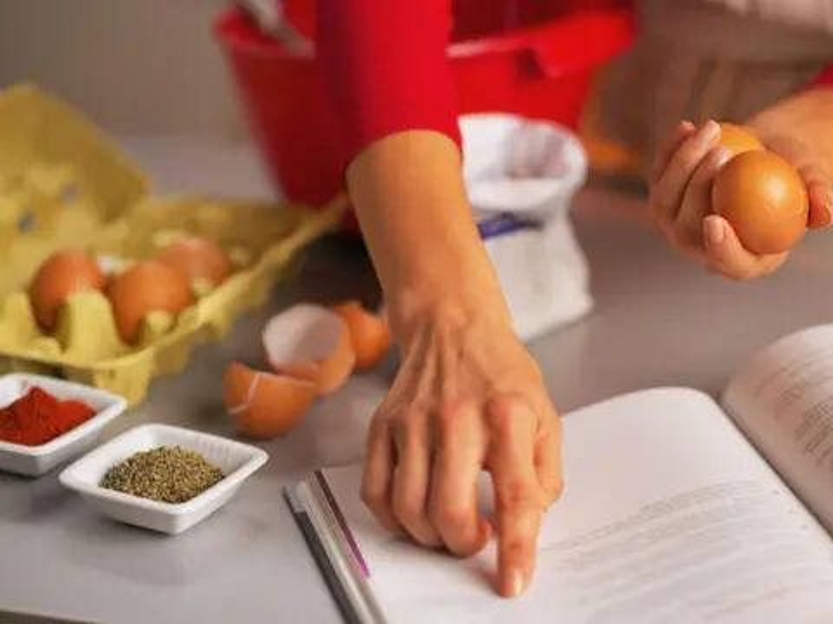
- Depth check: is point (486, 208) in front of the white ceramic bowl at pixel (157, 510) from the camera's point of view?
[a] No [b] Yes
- a
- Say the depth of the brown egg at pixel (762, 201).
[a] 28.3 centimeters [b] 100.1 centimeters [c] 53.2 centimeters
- b
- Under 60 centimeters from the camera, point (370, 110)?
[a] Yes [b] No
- b
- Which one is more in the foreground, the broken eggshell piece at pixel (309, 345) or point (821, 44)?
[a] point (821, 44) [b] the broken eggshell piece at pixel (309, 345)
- b
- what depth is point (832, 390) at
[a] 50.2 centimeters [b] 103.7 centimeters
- b
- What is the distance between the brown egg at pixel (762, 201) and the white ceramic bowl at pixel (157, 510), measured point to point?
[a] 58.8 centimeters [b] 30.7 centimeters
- b
